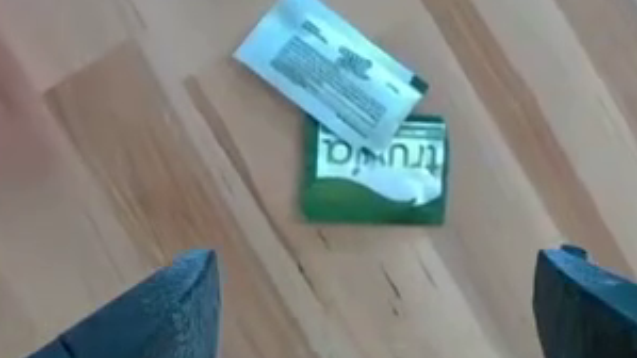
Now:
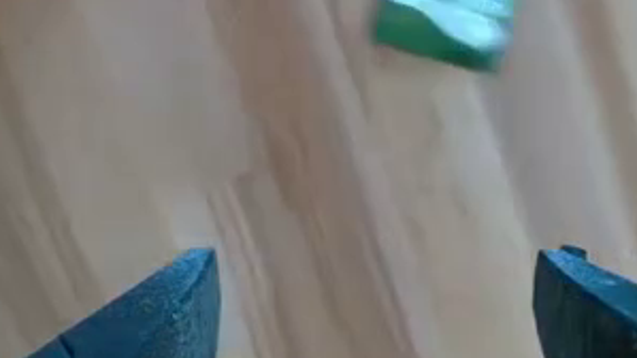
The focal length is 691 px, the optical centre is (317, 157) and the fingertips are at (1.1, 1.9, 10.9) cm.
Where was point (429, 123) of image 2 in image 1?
[387, 292]
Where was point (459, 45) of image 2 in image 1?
[401, 205]
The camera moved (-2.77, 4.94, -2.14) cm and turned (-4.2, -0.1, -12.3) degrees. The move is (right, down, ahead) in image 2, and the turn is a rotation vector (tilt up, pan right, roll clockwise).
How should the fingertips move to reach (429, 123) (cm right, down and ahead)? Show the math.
Match in image 1: (387, 292)
Lens distortion: small
With the camera's turn undone = (387, 292) rotated by (4.2, 0.1, 12.3) degrees = (363, 252)
Shift in y = 252 - 123 = 129 px
Pixels from centre = 252 - 157 = 95 px
Depth = (focal length * move down - pixels from centre * move ahead) / shift = (691 * 4.94 - 95 * (-2.14)) / 129 = (3413.54 - (-203.3)) / 129 = 3616.84 / 129 = 28.0 cm
Right of the camera = (x - centre x) * depth / focal length = (429 - 317) * 28.0 / 691 = 4.5 cm
Down from the camera = (y - centre y) * depth / focal length = (123 - 157) * 28.0 / 691 = -1.4 cm
From the fingertips = (right, down, depth) - fingertips = (4.5, -1.4, 28.0) - (1.1, 1.9, 10.9) = (3.4, -3.3, 17.1) cm
Is that point where the fingertips would close? no
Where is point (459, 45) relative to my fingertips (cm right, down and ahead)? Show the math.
Match in image 1: (401, 205)
Lens distortion: small
With the camera's turn undone = (401, 205) rotated by (4.2, 0.1, 12.3) degrees = (395, 172)
Shift in y = 172 - 45 = 127 px
Pixels from centre = 172 - 157 = 15 px
Depth = (focal length * move down - pixels from centre * move ahead) / shift = (691 * 4.94 - 15 * (-2.14)) / 127 = (3413.54 - (-32.1)) / 127 = 3445.64 / 127 = 27.1 cm
Right of the camera = (x - centre x) * depth / focal length = (459 - 317) * 27.1 / 691 = 5.6 cm
Down from the camera = (y - centre y) * depth / focal length = (45 - 157) * 27.1 / 691 = -4.4 cm
From the fingertips = (right, down, depth) - fingertips = (5.6, -4.4, 27.1) - (1.1, 1.9, 10.9) = (4.5, -6.3, 16.2) cm
Is that point where the fingertips would close? no
